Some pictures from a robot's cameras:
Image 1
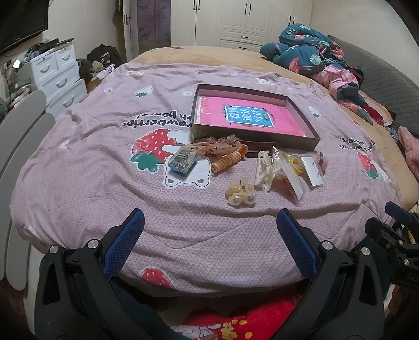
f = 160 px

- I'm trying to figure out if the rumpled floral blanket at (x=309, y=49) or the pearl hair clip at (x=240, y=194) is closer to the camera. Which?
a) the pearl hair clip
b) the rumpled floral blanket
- a
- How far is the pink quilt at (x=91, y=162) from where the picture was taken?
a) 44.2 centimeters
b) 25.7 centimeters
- b
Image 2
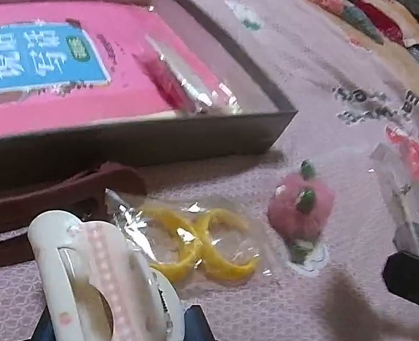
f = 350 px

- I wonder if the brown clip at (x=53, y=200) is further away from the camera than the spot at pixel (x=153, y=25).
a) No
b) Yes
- a
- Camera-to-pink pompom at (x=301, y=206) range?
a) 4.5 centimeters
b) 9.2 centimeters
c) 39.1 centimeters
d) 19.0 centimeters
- d
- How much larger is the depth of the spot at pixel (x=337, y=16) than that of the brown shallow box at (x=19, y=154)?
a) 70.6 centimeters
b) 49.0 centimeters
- a
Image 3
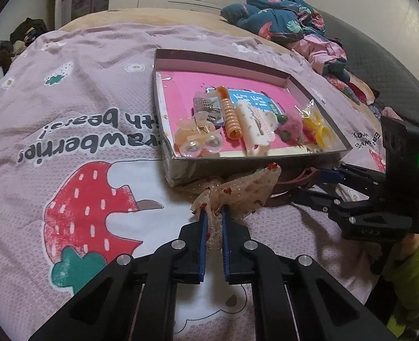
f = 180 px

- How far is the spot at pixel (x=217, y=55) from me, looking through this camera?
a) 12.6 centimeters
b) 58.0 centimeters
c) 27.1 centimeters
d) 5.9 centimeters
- c
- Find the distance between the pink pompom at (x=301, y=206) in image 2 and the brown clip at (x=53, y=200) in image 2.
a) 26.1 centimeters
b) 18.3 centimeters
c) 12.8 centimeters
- c
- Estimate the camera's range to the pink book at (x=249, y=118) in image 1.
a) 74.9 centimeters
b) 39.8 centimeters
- b
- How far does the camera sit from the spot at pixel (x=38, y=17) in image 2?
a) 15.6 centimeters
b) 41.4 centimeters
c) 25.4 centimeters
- c
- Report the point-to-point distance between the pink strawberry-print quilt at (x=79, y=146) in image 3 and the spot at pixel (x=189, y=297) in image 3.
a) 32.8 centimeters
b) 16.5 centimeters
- b
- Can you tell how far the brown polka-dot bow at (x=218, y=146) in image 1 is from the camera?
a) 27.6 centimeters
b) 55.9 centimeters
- a
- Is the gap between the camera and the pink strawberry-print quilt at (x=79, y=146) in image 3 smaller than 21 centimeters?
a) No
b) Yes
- b
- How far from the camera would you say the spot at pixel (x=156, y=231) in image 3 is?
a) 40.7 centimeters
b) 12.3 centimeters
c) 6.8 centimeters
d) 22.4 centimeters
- b
